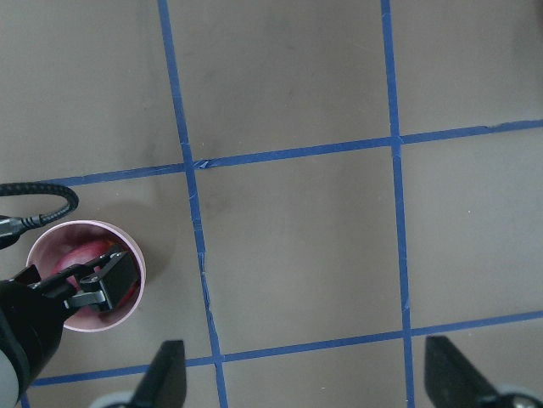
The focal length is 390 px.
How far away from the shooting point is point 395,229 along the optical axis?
467 millimetres

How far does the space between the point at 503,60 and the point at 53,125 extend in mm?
504

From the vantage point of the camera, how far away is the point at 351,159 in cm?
45.1

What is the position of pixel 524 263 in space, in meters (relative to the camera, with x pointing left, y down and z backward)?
(-0.310, 0.072, -0.482)

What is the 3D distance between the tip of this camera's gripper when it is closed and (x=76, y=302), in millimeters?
217

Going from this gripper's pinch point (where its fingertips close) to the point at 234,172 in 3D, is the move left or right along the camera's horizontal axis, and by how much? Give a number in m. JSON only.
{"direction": "left", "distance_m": 0.055}

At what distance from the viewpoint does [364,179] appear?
45.5 cm

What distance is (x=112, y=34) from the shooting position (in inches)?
16.39

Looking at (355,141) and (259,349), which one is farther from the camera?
(259,349)

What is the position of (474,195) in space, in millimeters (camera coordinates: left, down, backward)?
(-239, -11, -465)

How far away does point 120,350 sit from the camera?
479 millimetres

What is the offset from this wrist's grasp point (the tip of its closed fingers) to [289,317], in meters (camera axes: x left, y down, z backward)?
(-0.009, 0.079, -0.320)

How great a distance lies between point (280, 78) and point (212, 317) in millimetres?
289

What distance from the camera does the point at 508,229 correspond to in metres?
0.47

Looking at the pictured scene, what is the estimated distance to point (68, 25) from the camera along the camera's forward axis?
0.41 m

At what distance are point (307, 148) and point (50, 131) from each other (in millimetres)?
284

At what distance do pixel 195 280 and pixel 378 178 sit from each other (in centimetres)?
24.6

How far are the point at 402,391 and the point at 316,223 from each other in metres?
0.25

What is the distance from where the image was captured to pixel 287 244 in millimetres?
464

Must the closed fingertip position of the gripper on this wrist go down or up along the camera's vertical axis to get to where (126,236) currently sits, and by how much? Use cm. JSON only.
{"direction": "up", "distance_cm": 2.5}

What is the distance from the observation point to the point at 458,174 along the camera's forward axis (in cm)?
46.0

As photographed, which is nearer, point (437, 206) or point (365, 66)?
point (365, 66)

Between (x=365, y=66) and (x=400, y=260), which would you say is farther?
(x=400, y=260)

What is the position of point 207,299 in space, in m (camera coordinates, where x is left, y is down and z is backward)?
(0.078, 0.113, -0.472)

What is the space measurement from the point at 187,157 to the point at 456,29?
329mm
